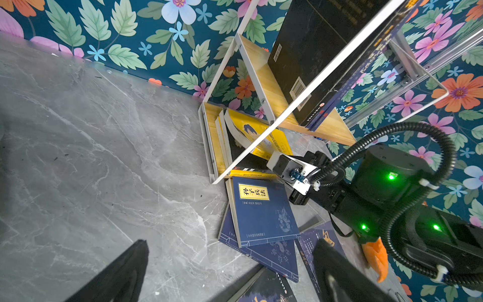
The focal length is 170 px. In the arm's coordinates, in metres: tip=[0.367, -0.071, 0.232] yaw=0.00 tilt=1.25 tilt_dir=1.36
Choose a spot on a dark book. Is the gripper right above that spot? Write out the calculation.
Dark book: pixel (267, 287)
Spot straight below the gripper: (148, 288)
Error right in the image ≈ 0.200 m
Error up in the image ≈ 0.005 m
Image right, in the arm's axes = (cos(yaw), sin(yaw)) = (cos(0.00), sin(0.00)) = (1.000, 0.000)
Image up, in the arm's axes = (-sin(yaw), cos(yaw)) = (0.000, 1.000)
Move = error right × image right + error up × image up = 0.200 × (1.000, 0.000) + 0.005 × (0.000, 1.000) = (0.200, 0.005) m
Target = tip + move = (0.367, -0.071) + (0.200, 0.005) = (0.567, -0.066) m
Length of the move = √(0.200² + 0.005²) = 0.200 m
Lined up (within 0.02 m)? 0.200 ≥ 0.02, so no
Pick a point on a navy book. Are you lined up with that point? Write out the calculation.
Navy book: pixel (262, 215)
Spot straight below the gripper: (148, 288)
Error right in the image ≈ 0.194 m
Error up in the image ≈ 0.123 m
Image right, in the arm's axes = (cos(yaw), sin(yaw)) = (cos(0.00), sin(0.00)) = (1.000, 0.000)
Image up, in the arm's axes = (-sin(yaw), cos(yaw)) = (0.000, 1.000)
Move = error right × image right + error up × image up = 0.194 × (1.000, 0.000) + 0.123 × (0.000, 1.000) = (0.194, 0.123) m
Target = tip + move = (0.367, -0.071) + (0.194, 0.123) = (0.561, 0.052) m
Length of the move = √(0.194² + 0.123²) = 0.230 m
Lined up (within 0.02 m)? 0.230 ≥ 0.02, so no
